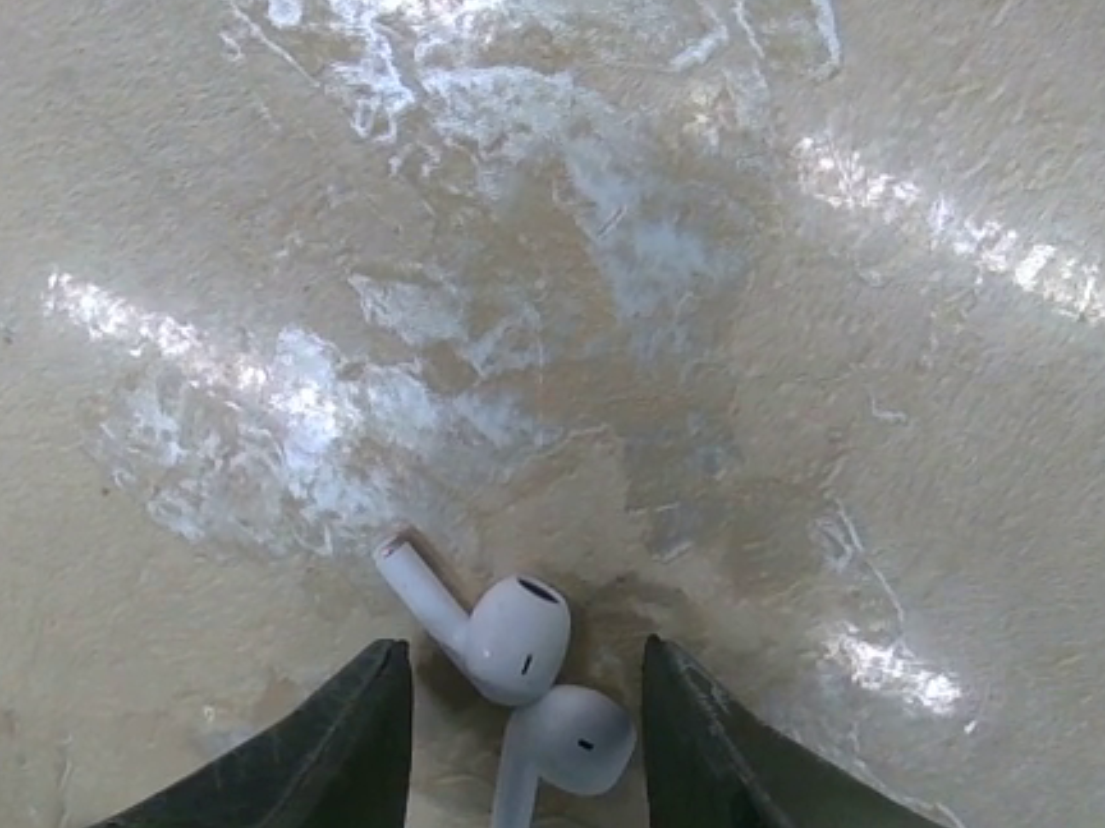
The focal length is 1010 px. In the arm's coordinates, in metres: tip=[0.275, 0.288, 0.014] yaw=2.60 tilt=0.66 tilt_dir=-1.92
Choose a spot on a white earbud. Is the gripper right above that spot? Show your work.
White earbud: pixel (569, 742)
Going straight down, the gripper lands at: (524, 662)
Error right in the picture ~ 0.007 m
Error up in the picture ~ -0.011 m
Picture right, in the arm's axes = (cos(yaw), sin(yaw)) = (cos(2.60), sin(2.60)) = (-0.857, 0.516)
Picture up, in the arm's axes = (-sin(yaw), cos(yaw)) = (-0.516, -0.857)
Move = error right * picture right + error up * picture up = 0.007 * (-0.857, 0.516) + (-0.011) * (-0.516, -0.857) = (0.000, 0.013) m
Goal = tip + move = (0.275, 0.288) + (0.000, 0.013) = (0.275, 0.301) m
Length of the move = sqrt(0.000**2 + 0.013**2) = 0.013 m
Lined up (within 0.02 m)? 0.013 < 0.02, so yes
